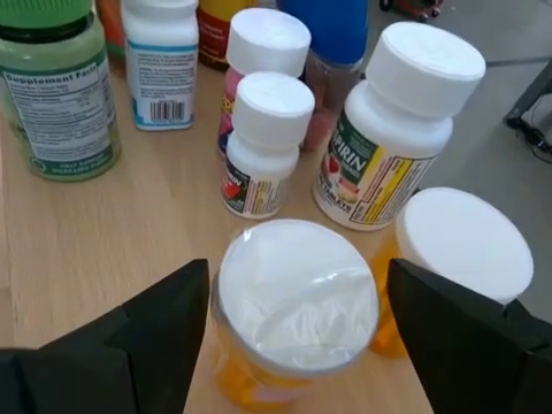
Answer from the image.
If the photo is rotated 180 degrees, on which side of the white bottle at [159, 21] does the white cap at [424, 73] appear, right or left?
left

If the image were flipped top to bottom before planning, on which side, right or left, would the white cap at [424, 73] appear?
right

